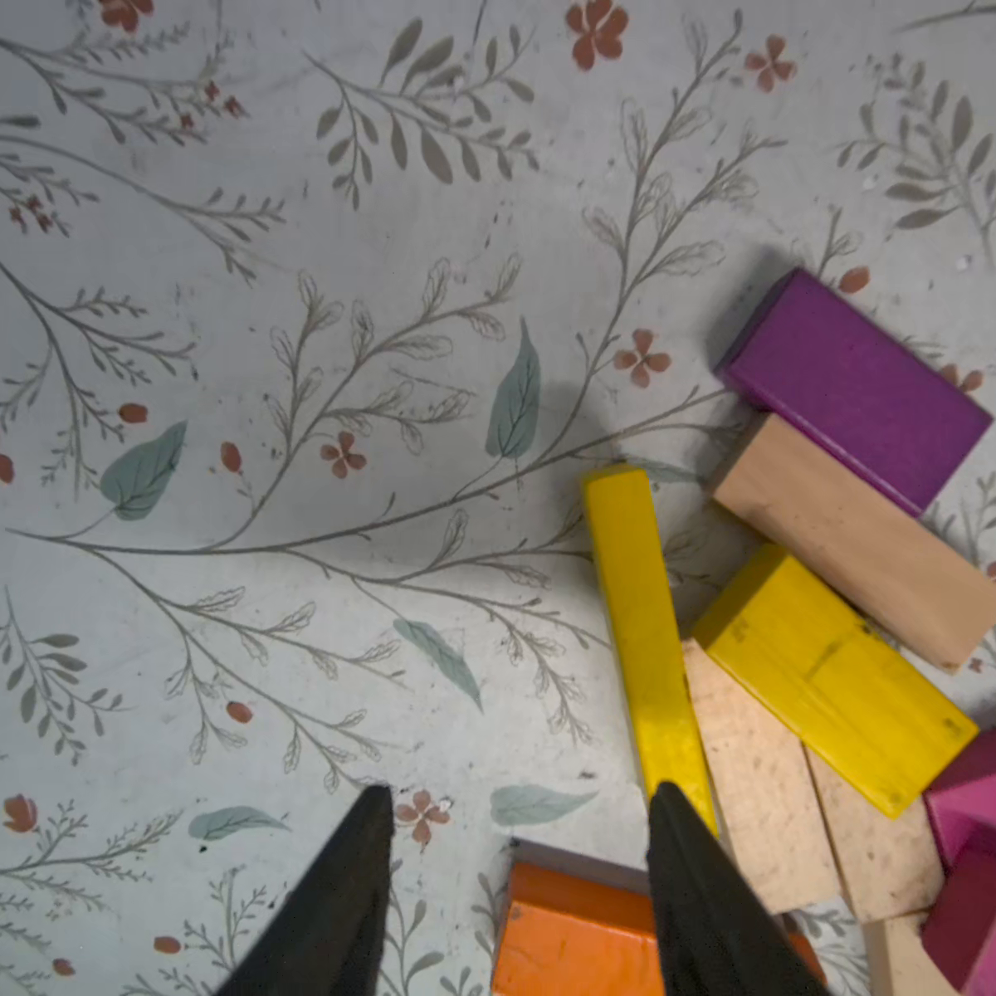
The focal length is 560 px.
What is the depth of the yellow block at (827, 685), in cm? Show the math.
True span ≈ 2.7 cm
Edge pixels: (789, 727), (875, 635)
Span in pixels = sqrt((875 - 789)^2 + (727 - 635)^2) = 126 px
Depth = focal length * true span / span in pixels = 560 * 2.7 / 126 = 12.0 cm
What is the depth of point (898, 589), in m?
0.139
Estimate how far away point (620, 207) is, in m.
0.147
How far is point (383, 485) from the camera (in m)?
0.158
